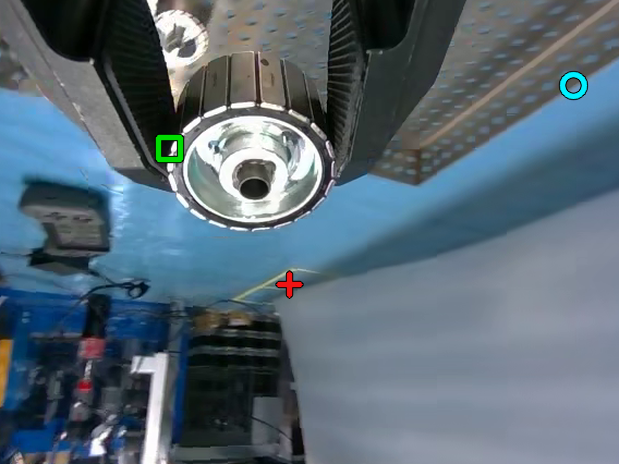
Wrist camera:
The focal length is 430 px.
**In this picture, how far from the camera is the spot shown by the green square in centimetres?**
8.1

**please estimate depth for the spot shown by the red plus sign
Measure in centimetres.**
89.7

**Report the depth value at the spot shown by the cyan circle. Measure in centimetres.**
28.1

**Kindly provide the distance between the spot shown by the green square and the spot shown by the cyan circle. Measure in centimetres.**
29.2

